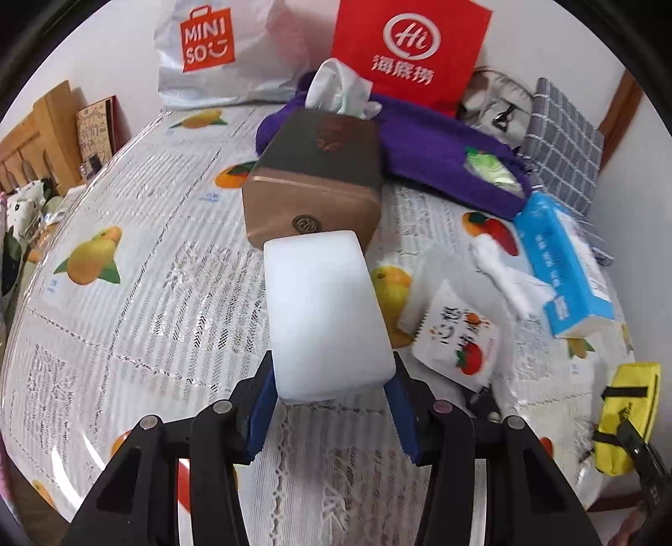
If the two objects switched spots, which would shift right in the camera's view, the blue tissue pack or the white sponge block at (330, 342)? The white sponge block
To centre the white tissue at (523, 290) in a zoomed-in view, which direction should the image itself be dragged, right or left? Left
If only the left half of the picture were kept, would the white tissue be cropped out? Yes
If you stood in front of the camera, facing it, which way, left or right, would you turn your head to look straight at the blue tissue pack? Left
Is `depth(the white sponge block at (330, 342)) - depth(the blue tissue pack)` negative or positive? Negative
